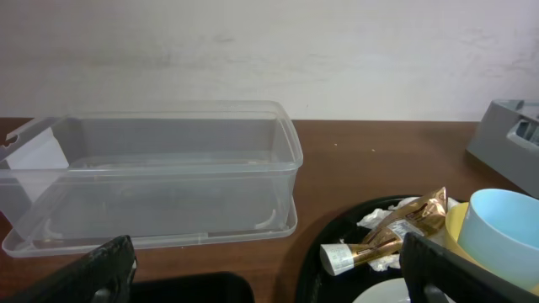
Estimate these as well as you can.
- Please say distance from gripper finger tip until the gold-brown wrapper. Give it in cm.
- 26.6 cm.
- Please say distance from gripper finger tip until the light-blue cup. Give it in cm.
- 22.9 cm.
